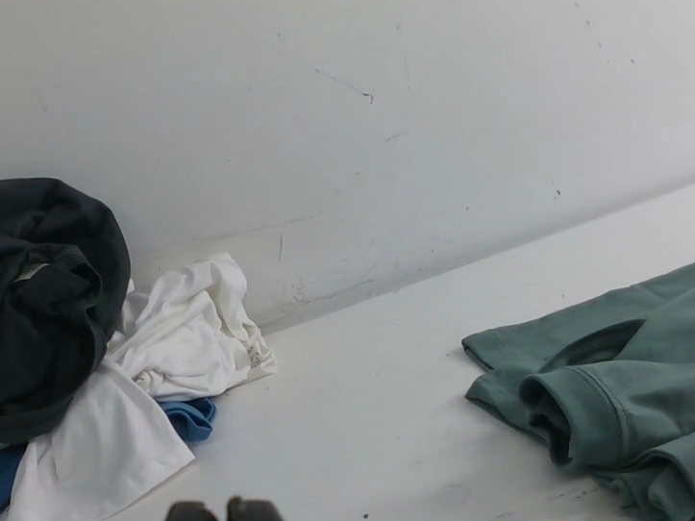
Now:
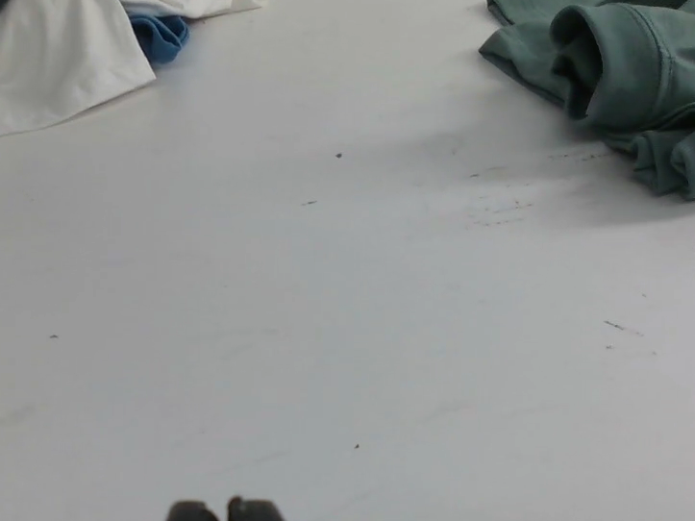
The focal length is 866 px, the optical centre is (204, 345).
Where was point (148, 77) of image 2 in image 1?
[188, 458]
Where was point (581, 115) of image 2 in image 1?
[565, 460]
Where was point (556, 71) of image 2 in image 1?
[533, 424]
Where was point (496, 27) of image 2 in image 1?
[476, 372]
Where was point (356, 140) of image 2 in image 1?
[377, 499]
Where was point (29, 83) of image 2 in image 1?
[88, 480]
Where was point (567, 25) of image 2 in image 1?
[531, 391]
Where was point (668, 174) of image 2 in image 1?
[650, 510]
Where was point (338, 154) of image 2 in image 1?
[365, 515]
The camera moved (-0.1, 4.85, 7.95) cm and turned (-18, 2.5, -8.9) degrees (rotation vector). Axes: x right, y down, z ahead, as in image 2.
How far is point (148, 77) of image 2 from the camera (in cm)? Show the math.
Same point in image 1: (188, 458)
Lens distortion: small
Corrected for the turn = (188, 458) rotated by (18, -2.5, 8.9) degrees = (154, 178)
Disparity in y = 178 - 77 = 101 px
Pixels from centre = 178 - 345 = -167 px
Depth = (focal length · move down - pixels from centre · move ahead) / disparity = (866 · 4.85 - (-167) · 7.95) / 101 = (4200.1 - (-1327.65)) / 101 = 5527.75 / 101 = 54.7 cm
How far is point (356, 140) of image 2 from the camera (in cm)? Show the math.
Same point in image 1: (377, 499)
Lens distortion: small
Corrected for the turn = (377, 499) rotated by (18, -2.5, 8.9) degrees = (332, 247)
Disparity in y = 247 - 140 = 107 px
Pixels from centre = 247 - 345 = -98 px
Depth = (focal length · move down - pixels from centre · move ahead) / disparity = (866 · 4.85 - (-98) · 7.95) / 107 = (4200.1 - (-779.1)) / 107 = 4979.2 / 107 = 46.5 cm
